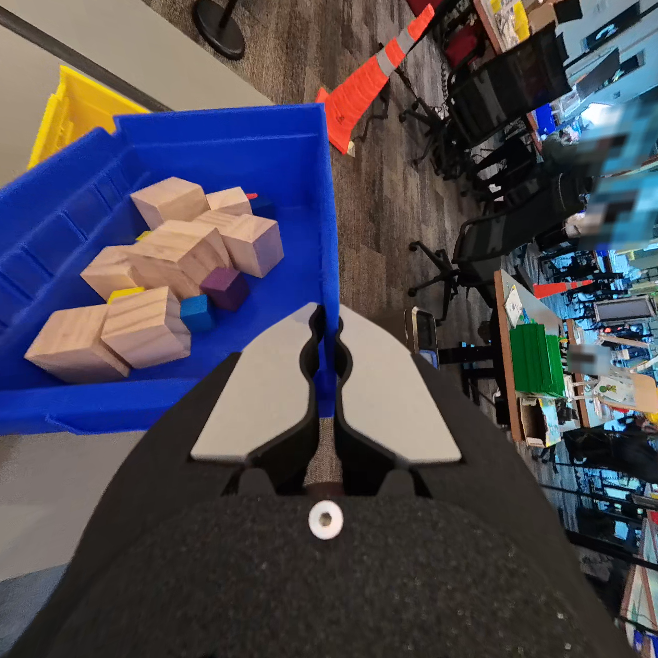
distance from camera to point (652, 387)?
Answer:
Point (652, 387) appears at a camera distance of 61.8 inches.
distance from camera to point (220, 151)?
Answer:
Point (220, 151) appears at a camera distance of 11.5 inches.
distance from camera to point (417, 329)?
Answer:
Point (417, 329) appears at a camera distance of 55.5 inches.
